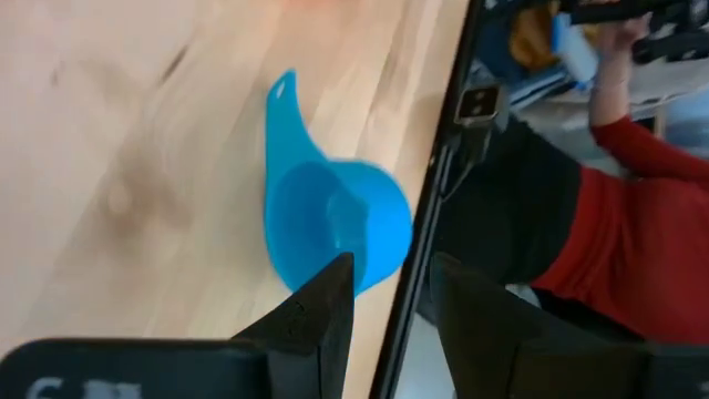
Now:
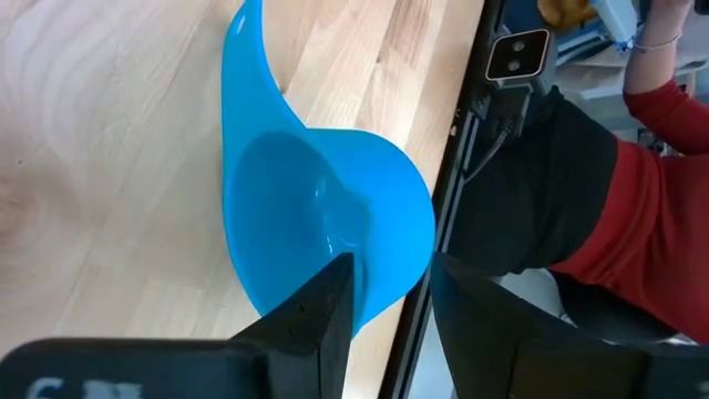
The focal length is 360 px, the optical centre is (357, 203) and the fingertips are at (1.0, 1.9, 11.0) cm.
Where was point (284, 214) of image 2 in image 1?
[306, 219]
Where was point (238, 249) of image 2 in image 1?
[275, 246]
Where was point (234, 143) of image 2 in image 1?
[275, 171]
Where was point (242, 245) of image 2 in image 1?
[278, 243]
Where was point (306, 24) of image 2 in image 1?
[319, 87]
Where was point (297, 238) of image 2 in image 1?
[315, 236]
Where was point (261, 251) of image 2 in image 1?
[291, 245]
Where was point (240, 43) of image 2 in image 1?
[280, 104]
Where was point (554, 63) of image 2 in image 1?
[507, 108]
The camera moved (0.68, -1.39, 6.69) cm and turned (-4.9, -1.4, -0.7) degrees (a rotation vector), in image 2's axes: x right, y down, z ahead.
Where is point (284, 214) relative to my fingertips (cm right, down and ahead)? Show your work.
Match in image 1: (306, 219)
Lens distortion: small
Corrected for the turn = (306, 219) rotated by (4.9, 1.4, 0.7) degrees = (315, 188)
Shift in x = 315 − 284 = 31 px
Pixels from centre = 315 − 357 = -42 px
Depth = (focal length × move right − pixels from centre × move ahead) / shift = (360 × 0.68 − (-42) × 6.69) / 31 = (244.8 − (-280.98)) / 31 = 525.78 / 31 = 17.0 cm
Right of the camera = (x − centre x) × depth / focal length = (284 − 357) × 17.0 / 360 = -3.4 cm
Down from the camera = (y − centre y) × depth / focal length = (214 − 203) × 17.0 / 360 = 0.5 cm
From the fingertips = (right, down, depth) − fingertips = (-3.4, 0.5, 17.0) − (1.0, 1.9, 11.0) = (-4.4, -1.4, 6.0) cm
Between the fingers? no
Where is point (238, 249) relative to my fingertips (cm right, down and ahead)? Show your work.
Match in image 1: (275, 246)
Lens distortion: small
Corrected for the turn = (275, 246) rotated by (4.9, 1.4, 0.7) degrees = (284, 214)
Shift in x = 284 − 238 = 46 px
Pixels from centre = 284 − 357 = -73 px
Depth = (focal length × move right − pixels from centre × move ahead) / shift = (360 × 0.68 − (-73) × 6.69) / 46 = (244.8 − (-488.37)) / 46 = 733.17 / 46 = 15.9 cm
Right of the camera = (x − centre x) × depth / focal length = (238 − 357) × 15.9 / 360 = -5.3 cm
Down from the camera = (y − centre y) × depth / focal length = (249 − 203) × 15.9 / 360 = 2.0 cm
From the fingertips = (right, down, depth) − fingertips = (-5.3, 2.0, 15.9) − (1.0, 1.9, 11.0) = (-6.3, 0.1, 4.9) cm
Between the fingers? no
